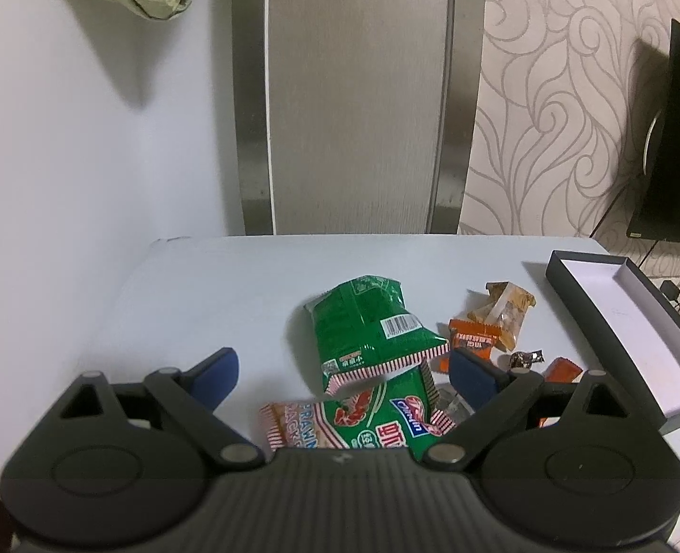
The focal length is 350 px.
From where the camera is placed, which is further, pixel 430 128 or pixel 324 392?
pixel 430 128

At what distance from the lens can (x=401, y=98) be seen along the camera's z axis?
1.591 ft

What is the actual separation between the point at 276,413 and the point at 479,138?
563mm

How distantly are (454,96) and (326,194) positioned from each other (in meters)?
0.263

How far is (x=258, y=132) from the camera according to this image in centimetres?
50.4

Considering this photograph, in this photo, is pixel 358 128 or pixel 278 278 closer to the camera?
pixel 278 278

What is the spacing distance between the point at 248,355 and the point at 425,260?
273mm

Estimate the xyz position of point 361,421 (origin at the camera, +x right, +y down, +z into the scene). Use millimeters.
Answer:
(13, 93, 212)

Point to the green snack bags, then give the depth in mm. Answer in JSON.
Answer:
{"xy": [366, 334], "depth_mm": 286}

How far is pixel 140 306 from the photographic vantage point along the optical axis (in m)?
0.378

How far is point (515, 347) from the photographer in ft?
1.111

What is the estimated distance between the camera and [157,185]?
0.593 metres

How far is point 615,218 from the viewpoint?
2.157 feet

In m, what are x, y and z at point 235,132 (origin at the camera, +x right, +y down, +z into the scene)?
(-0.180, -0.245, 0.552)

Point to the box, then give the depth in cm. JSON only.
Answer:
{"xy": [632, 325], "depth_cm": 35.3}

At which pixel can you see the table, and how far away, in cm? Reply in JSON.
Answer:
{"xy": [195, 297], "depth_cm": 39.7}

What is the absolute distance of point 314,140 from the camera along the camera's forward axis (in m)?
0.523

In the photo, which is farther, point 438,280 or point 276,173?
point 276,173

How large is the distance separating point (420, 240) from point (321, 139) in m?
0.219

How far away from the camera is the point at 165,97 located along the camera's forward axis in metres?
0.503

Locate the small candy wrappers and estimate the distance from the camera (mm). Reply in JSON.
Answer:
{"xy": [504, 310], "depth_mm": 344}
